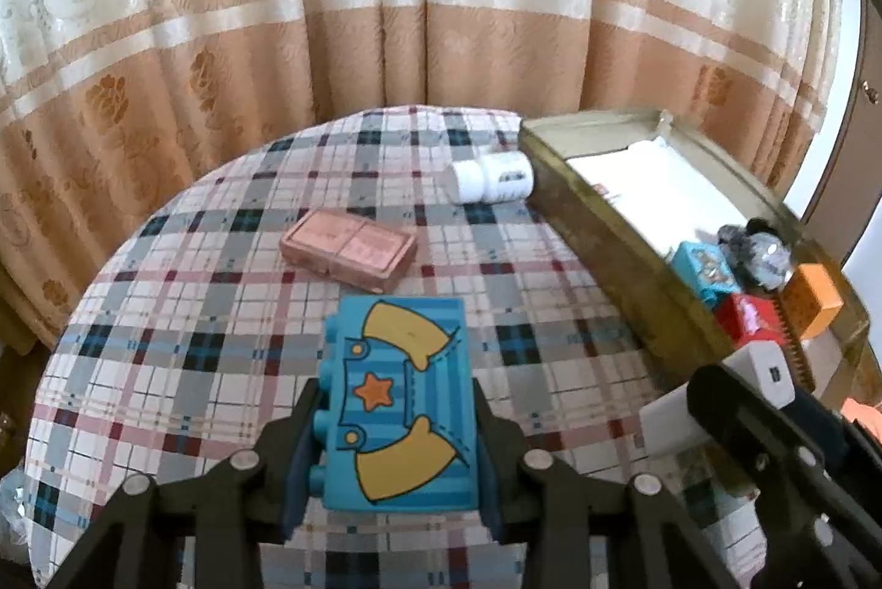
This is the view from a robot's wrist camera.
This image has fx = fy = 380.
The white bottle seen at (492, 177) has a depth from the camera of 9 in.
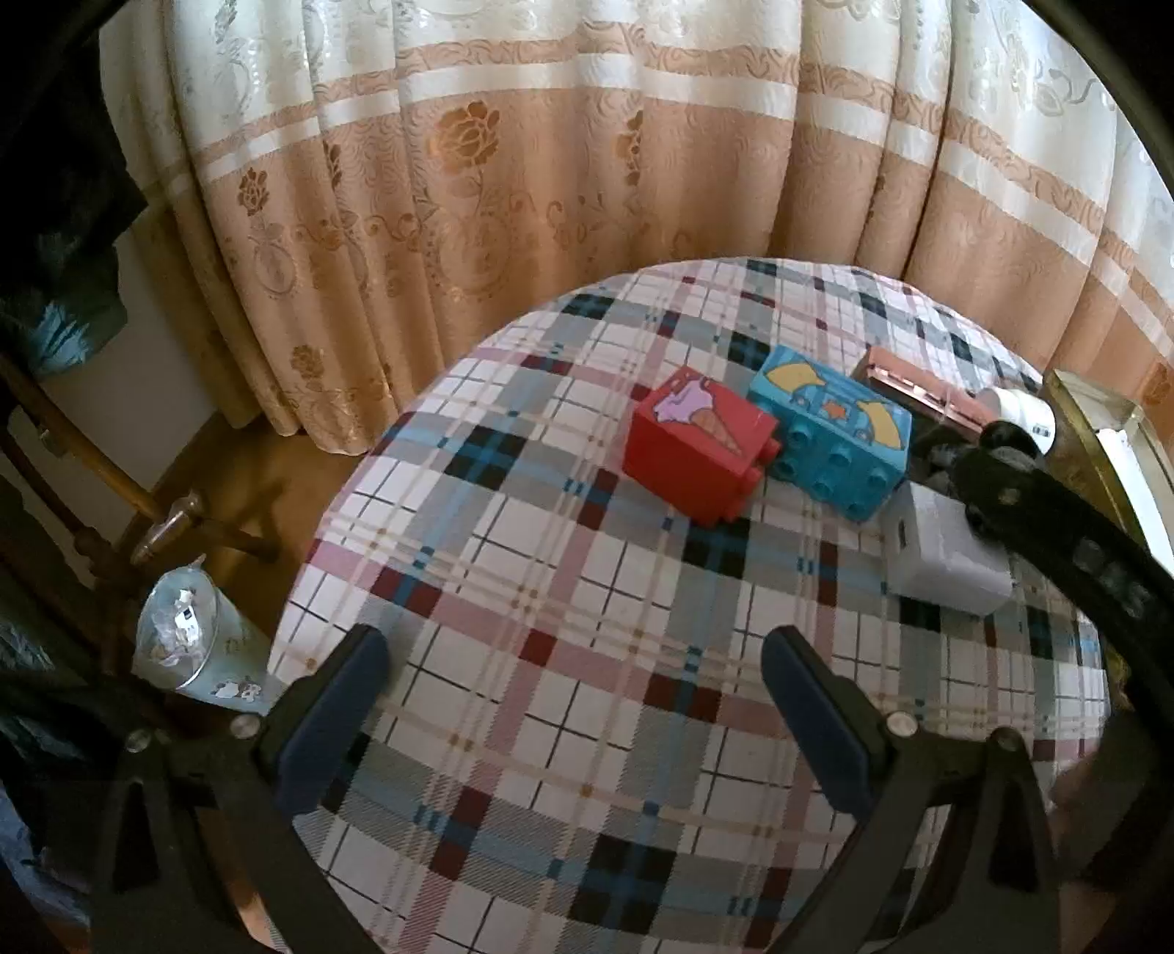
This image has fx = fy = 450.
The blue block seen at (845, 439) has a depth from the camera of 5 in.
